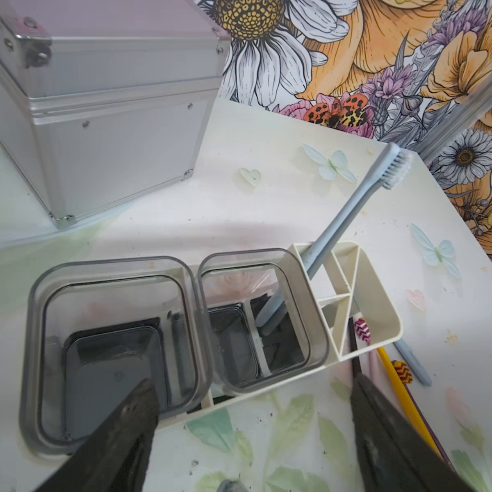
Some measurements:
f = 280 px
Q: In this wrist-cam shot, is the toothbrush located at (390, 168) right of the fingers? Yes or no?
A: yes
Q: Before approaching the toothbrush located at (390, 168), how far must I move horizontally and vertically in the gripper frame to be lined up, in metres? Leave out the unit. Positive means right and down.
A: 0.081, -0.048
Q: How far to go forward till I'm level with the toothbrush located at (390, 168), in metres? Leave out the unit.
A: 0.107
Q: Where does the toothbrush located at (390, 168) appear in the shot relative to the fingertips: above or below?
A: above
